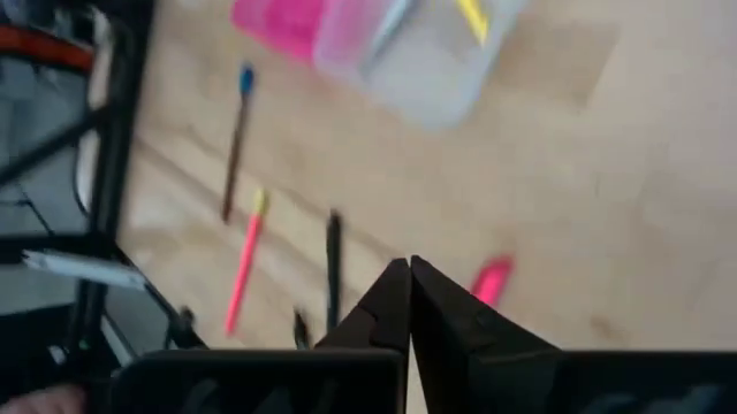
**pixel (236, 305) or pixel (124, 205) nearer to camera**
Pixel (236, 305)

**Which is closer to where the photo was taken from, pixel (713, 170) or pixel (341, 40)?**
Pixel (713, 170)

**does pixel (553, 236) sit closer to the lens than pixel (109, 31) does**
Yes

**What's the z-distance of pixel (712, 252) from the camera?**
Around 19.3 cm

